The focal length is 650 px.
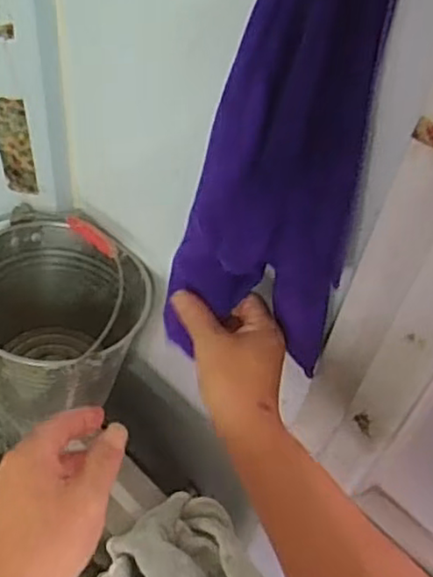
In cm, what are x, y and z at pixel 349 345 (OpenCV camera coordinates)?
(11.1, 4.9, 56.0)

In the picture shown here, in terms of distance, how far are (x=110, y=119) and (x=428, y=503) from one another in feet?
1.862

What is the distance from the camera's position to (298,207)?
1.566 ft

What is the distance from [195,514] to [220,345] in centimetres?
31.0

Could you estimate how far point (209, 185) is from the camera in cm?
51.4

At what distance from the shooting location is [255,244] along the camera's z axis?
49.9 cm

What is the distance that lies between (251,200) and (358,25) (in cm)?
13.9

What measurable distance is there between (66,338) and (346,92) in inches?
23.72

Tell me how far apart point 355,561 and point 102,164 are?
532 millimetres

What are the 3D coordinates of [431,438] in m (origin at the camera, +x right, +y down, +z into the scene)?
(0.238, 0.168, 0.745)

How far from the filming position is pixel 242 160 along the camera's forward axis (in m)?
0.474

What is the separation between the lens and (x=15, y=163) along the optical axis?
2.531 feet

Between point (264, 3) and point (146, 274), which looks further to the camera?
point (146, 274)

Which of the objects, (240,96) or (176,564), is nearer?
(240,96)

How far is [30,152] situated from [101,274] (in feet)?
0.635

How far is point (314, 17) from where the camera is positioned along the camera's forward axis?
1.301 feet

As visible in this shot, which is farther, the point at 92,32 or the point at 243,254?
the point at 92,32

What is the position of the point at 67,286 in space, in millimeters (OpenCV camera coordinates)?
(-201, -3, 856)

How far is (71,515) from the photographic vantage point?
0.380m

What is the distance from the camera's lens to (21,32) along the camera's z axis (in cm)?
64.7

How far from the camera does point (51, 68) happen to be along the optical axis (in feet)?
2.219

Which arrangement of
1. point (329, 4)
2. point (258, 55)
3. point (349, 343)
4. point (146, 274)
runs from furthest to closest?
point (146, 274) → point (349, 343) → point (258, 55) → point (329, 4)

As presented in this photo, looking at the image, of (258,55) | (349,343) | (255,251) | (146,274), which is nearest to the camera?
(258,55)
